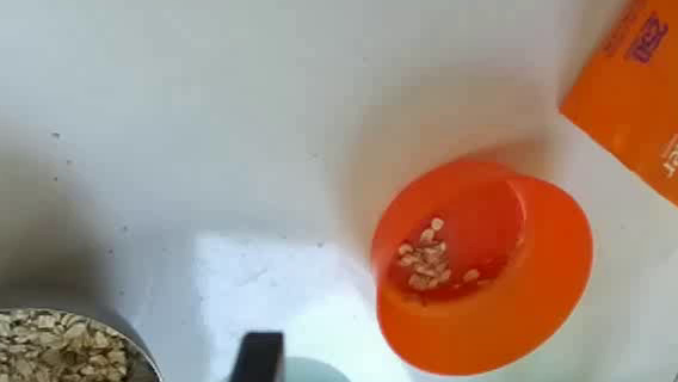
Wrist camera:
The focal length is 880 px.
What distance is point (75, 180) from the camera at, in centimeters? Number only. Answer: 41.2
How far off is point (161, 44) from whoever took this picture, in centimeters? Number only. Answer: 39.5
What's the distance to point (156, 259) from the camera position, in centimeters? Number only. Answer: 44.2
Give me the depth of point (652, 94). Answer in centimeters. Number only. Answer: 40.3
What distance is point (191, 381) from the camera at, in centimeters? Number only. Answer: 48.0
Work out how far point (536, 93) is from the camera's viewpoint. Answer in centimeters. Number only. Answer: 45.4
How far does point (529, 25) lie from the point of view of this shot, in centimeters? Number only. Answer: 43.5
